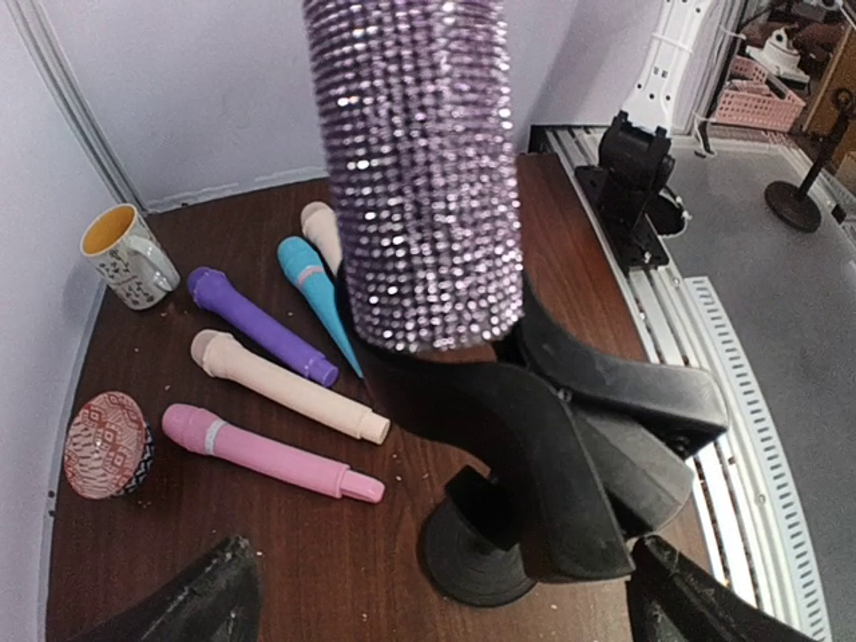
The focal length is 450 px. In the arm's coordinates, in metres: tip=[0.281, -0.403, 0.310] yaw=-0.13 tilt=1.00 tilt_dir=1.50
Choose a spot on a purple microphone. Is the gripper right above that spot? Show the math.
Purple microphone: at (411, 72)
Where the gripper would land: (472, 587)
Gap right in the picture ~ 0.000 m
Gap up in the picture ~ 0.064 m
Picture right, in the arm's axes = (cos(yaw), sin(yaw)) = (cos(-0.13), sin(-0.13)) = (0.992, -0.130)
Picture up, in the arm's axes = (-sin(yaw), cos(yaw)) = (0.130, 0.992)
Move = gap right * picture right + gap up * picture up = 0.000 * (0.992, -0.130) + 0.064 * (0.130, 0.992) = (0.008, 0.063) m
New position = tip + move = (0.281, -0.403) + (0.008, 0.063) = (0.289, -0.340) m
Distance to move = sqrt(0.008**2 + 0.063**2) = 0.064 m
Lined up (within 0.02 m)? 0.064 >= 0.02, so no
